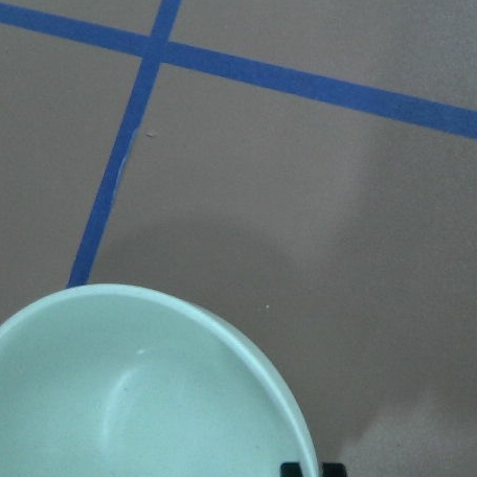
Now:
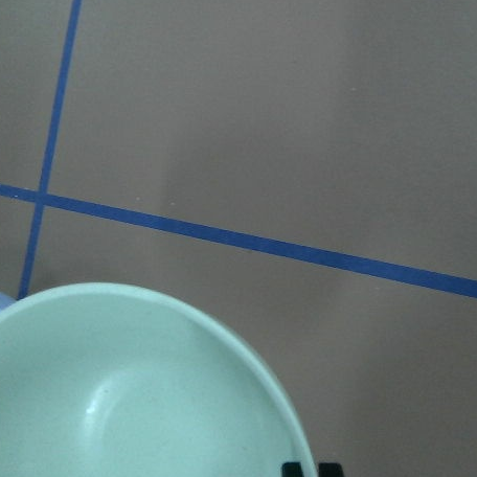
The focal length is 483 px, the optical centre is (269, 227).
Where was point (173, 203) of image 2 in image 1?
out of view
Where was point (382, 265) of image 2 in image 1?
out of view
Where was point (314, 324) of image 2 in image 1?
out of view
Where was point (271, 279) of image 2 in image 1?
out of view
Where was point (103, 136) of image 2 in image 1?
out of view
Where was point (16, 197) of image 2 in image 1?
out of view
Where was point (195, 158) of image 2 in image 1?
out of view
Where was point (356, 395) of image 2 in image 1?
out of view
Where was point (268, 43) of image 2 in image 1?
out of view
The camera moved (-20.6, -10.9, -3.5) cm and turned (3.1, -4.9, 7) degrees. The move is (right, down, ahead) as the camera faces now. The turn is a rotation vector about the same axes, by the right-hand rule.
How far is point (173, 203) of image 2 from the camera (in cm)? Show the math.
Same point in image 1: out of view, so can't triangulate
Depth ≈ 36.1 cm
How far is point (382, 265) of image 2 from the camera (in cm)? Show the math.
Same point in image 1: out of view, so can't triangulate
Depth ≈ 30.1 cm
